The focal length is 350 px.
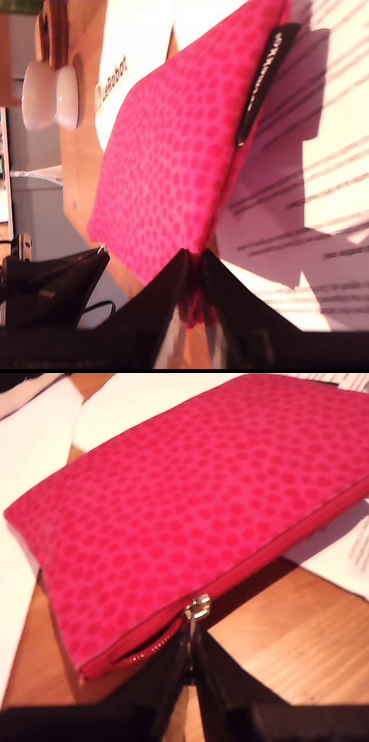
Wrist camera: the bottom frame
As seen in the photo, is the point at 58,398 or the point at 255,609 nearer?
the point at 255,609

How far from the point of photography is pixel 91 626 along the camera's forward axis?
0.437 ft

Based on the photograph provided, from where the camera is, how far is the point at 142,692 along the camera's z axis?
84 mm

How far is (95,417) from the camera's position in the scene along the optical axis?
269 millimetres

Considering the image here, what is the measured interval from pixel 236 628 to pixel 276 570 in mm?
45

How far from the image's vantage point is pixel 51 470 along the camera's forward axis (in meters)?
0.245

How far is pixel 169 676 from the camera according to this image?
0.093 metres

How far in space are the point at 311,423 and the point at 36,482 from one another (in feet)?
0.585

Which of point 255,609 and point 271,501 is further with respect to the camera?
point 255,609

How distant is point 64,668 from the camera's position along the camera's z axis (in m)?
0.184

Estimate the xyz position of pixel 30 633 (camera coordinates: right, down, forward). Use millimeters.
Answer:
(-86, 42, 192)

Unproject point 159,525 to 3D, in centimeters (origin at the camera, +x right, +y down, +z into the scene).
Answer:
(-1.1, -1.4, 15.4)

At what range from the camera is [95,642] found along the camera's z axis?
0.128 m

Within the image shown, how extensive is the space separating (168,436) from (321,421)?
0.082 meters

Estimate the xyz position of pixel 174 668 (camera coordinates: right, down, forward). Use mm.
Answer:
(-3, 31, 97)

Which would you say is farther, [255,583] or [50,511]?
[255,583]

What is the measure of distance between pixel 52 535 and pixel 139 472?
53 millimetres

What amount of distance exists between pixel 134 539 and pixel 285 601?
0.100 meters

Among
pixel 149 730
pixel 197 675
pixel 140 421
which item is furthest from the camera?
pixel 140 421

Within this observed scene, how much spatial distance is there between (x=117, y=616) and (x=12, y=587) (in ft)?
0.343

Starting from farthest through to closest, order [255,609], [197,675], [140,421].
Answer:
1. [140,421]
2. [255,609]
3. [197,675]

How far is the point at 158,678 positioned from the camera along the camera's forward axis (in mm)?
92

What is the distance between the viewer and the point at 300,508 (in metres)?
0.151
